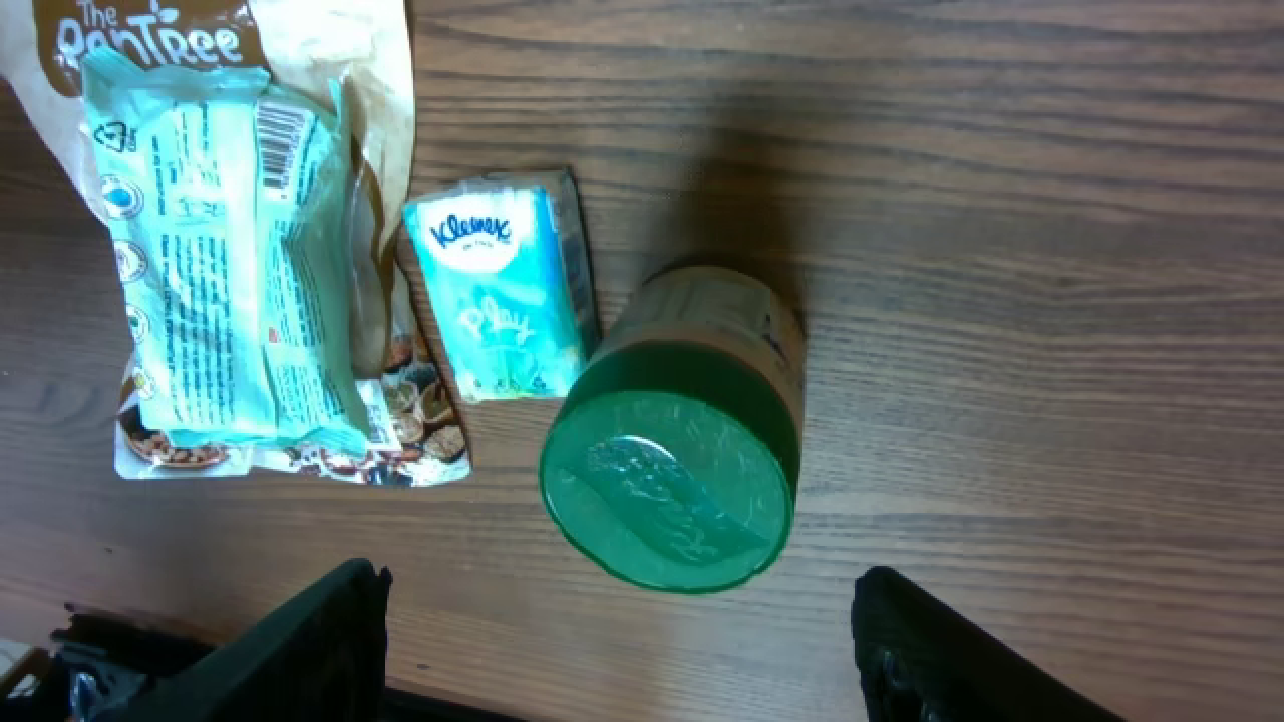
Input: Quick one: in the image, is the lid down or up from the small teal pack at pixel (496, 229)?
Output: down
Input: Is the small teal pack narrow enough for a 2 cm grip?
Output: nope
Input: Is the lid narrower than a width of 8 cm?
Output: yep
